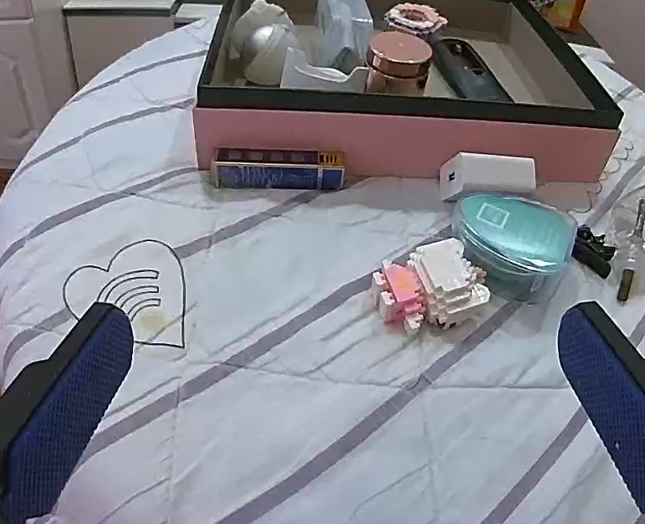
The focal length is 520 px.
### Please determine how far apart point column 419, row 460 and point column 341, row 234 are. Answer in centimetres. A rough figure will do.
13cm.

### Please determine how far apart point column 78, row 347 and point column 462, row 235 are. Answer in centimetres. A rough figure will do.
21cm.

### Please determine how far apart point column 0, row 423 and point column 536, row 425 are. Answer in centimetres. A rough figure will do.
22cm.

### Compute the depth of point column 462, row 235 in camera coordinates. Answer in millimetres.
267mm.

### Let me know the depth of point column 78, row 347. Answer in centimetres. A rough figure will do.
9cm.

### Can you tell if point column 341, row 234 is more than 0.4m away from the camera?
No.

